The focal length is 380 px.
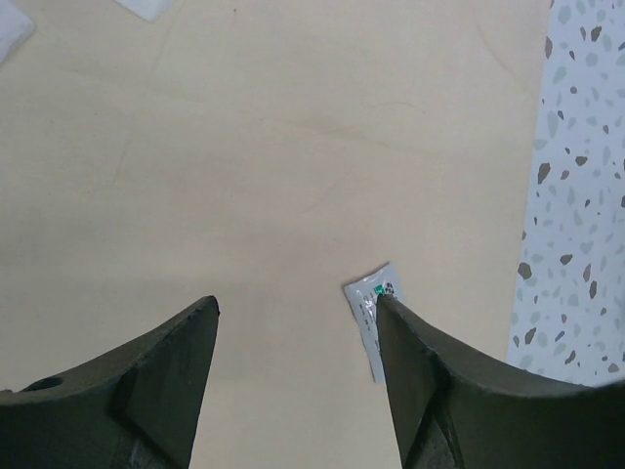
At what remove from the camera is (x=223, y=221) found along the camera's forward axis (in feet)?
0.879

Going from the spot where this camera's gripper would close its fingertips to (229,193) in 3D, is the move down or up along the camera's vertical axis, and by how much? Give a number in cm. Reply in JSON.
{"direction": "up", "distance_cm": 5.5}

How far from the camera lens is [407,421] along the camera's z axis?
0.104 m

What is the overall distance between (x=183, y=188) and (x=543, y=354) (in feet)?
1.304

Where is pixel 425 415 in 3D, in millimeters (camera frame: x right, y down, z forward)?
(25, 41, 88)

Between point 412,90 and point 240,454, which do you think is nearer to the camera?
point 240,454

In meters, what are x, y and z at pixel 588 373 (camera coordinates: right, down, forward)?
(0.312, 0.157, 0.435)

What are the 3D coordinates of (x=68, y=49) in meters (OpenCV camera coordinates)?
(-0.150, -0.113, 0.226)

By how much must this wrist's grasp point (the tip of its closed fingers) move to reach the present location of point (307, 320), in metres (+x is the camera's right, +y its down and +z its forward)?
(-0.001, 0.040, 0.149)

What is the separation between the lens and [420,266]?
1.091 feet

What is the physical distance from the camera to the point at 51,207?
0.229 meters

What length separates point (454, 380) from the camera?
72mm

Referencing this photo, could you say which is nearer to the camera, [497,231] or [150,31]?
[150,31]

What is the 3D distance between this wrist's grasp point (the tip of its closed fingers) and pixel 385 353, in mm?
38

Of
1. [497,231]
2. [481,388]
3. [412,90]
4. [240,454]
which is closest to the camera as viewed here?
[481,388]

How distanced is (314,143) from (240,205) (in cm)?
7.4

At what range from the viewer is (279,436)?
0.296m

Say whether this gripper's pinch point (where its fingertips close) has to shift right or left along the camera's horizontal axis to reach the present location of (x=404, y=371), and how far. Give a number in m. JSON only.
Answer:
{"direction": "right", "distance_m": 0.032}

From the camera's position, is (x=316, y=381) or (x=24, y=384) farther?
(x=316, y=381)

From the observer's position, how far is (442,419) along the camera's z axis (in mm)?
77

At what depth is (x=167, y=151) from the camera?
0.251 metres

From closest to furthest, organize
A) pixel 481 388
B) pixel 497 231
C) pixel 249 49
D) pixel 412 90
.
pixel 481 388 → pixel 249 49 → pixel 412 90 → pixel 497 231

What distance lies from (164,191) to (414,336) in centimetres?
20.7

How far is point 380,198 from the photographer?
0.313 meters

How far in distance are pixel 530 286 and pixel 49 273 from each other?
1.365 feet

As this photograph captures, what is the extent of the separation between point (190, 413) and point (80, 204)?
0.590ft

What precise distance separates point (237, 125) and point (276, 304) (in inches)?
5.23
